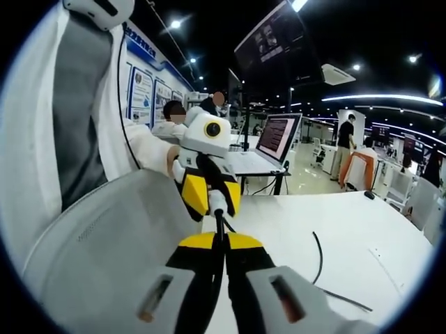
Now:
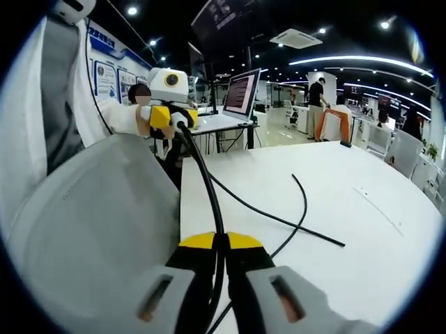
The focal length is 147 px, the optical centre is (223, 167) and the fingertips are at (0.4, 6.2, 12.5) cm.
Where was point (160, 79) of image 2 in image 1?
[200, 126]
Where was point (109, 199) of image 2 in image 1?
[128, 239]
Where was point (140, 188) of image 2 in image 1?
[161, 228]
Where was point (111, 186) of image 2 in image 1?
[132, 225]
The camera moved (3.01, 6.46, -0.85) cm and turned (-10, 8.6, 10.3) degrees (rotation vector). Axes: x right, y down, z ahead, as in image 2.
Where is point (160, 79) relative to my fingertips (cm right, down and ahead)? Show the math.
Match in image 1: (200, 126)
Lens distortion: too large to triangulate
Depth by eye ≈ 21.5 cm
Right of the camera ≈ -11.4 cm
Down from the camera ≈ -16.0 cm
From the fingertips = (right, down, depth) − fingertips = (-11.4, -16.0, 21.5) − (0.4, 6.2, 12.5) = (-11.8, -22.2, 9.0) cm
Between the fingers? no
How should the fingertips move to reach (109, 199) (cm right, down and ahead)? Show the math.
Match in image 1: (128, 239)
Lens distortion: too large to triangulate
Depth by eye ≈ 20.0 cm
Right of the camera ≈ -20.3 cm
Down from the camera ≈ 5.7 cm
From the fingertips = (right, down, depth) − fingertips = (-20.3, 5.7, 20.0) − (0.4, 6.2, 12.5) = (-20.7, -0.5, 7.5) cm
Between the fingers? no
